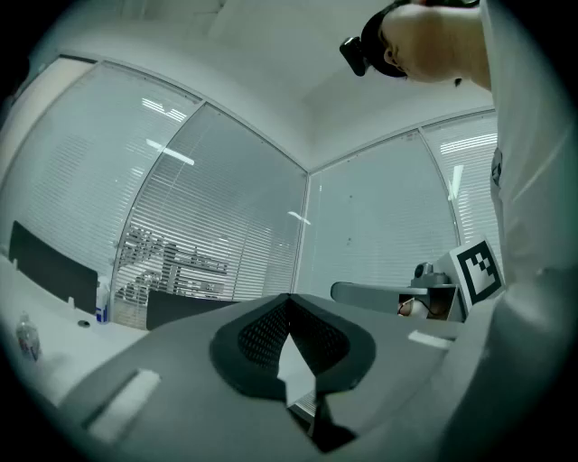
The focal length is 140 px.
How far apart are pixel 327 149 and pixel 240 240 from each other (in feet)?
4.472

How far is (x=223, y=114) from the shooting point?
33.90 inches

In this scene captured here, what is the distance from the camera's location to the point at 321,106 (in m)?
1.747

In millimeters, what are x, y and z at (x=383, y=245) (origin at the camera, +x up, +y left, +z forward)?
(-108, -586, 745)

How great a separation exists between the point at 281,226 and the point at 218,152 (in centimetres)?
75.8

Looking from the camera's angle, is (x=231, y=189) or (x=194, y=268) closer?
(x=194, y=268)

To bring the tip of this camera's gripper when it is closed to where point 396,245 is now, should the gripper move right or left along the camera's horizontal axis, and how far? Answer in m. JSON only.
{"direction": "right", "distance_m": 0.633}

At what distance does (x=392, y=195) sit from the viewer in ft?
2.555

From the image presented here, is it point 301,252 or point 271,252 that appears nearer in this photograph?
point 271,252

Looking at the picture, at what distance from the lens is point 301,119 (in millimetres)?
1559

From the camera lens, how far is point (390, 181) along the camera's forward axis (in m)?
0.806

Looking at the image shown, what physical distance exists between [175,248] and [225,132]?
914mm

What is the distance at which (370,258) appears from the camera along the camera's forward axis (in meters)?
0.779

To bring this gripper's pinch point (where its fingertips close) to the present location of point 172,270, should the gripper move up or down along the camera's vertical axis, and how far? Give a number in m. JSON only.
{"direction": "down", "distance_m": 0.180}

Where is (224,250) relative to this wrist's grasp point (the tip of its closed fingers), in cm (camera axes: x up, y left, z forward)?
(-8.7, 42.3, 71.4)

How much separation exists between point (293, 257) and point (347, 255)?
48.0cm

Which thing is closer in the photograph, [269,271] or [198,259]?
[198,259]

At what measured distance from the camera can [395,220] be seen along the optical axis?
0.729 m

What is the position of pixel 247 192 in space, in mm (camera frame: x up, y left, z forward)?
(270, 306, 977)

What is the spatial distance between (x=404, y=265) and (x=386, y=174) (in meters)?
0.653

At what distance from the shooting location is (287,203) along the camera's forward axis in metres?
1.227

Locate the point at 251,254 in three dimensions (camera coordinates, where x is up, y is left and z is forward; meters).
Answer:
(-0.182, 0.268, 0.948)

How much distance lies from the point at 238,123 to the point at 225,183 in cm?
59.5

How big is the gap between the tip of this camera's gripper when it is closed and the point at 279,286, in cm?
105.5

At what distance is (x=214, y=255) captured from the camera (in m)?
0.779
